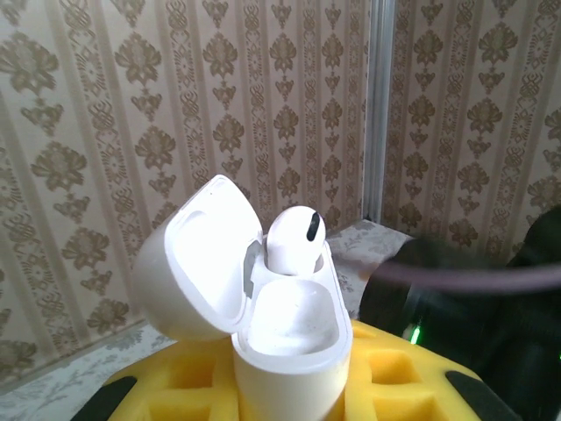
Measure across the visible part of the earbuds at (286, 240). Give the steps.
Real span ≈ 1.5 cm
Edge pixels: (266, 240), (324, 240)
Span in the image = 324 - 266 = 58 px
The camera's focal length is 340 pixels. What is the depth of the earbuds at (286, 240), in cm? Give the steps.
Distance from the camera = focal length × real span / span in the image = 340 × 1.5 / 58 = 8.8 cm
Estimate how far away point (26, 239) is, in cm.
48.8
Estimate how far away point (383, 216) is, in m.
0.987
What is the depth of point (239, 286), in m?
0.066
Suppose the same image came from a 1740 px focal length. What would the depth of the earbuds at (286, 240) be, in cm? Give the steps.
Distance from the camera = focal length × real span / span in the image = 1740 × 1.5 / 58 = 45.0 cm
